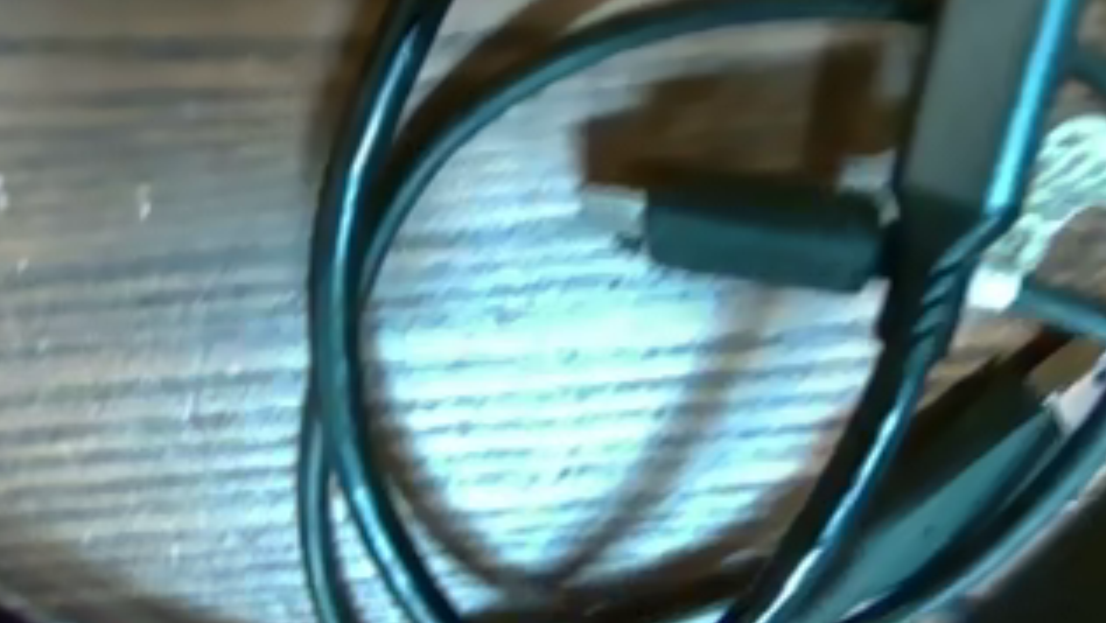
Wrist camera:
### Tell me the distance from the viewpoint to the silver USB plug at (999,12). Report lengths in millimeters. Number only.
85

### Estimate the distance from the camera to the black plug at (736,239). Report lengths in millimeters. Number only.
102

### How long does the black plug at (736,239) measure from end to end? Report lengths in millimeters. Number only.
27

